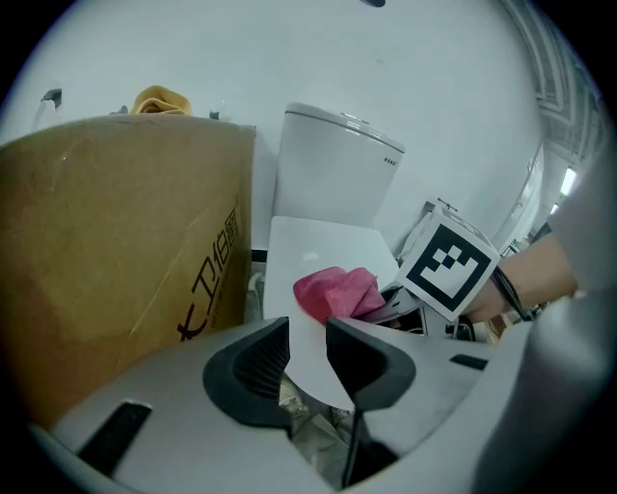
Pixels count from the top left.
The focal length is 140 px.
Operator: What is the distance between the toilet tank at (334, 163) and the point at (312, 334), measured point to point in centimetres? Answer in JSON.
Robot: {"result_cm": 39.2}
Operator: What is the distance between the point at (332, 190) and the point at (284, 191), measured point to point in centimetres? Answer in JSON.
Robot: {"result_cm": 13.6}
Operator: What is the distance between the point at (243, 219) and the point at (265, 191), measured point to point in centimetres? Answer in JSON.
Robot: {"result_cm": 18.9}
